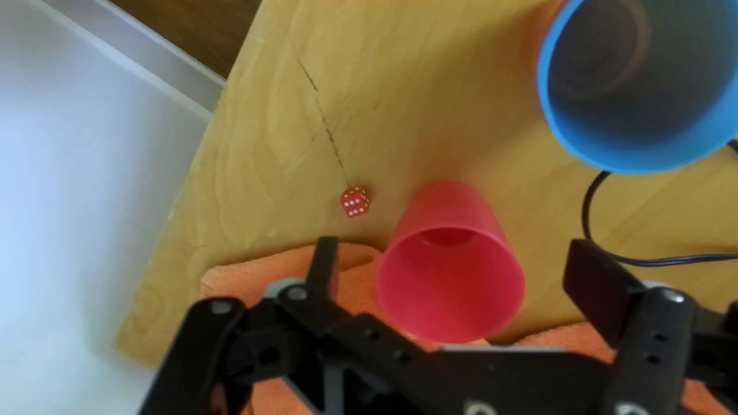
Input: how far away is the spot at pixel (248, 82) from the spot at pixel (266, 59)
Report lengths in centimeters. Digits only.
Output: 2.0
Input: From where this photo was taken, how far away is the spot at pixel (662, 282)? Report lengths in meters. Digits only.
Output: 0.296
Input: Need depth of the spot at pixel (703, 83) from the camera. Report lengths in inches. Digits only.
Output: 6.7
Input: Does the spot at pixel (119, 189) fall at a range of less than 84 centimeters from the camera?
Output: yes
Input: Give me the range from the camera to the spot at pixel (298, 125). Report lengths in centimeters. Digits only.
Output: 28.3
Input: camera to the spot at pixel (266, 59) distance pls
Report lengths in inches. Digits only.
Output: 10.5
